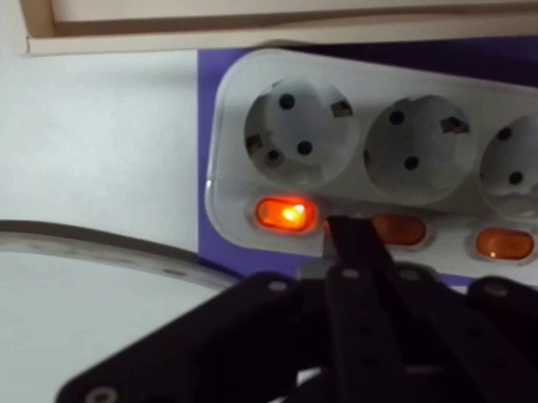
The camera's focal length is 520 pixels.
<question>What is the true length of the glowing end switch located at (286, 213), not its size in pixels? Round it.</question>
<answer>1 inch</answer>
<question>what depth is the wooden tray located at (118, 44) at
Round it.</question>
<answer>8 inches</answer>
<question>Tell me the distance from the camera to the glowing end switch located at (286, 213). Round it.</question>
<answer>8 inches</answer>
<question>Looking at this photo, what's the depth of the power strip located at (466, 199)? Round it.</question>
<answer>8 inches</answer>
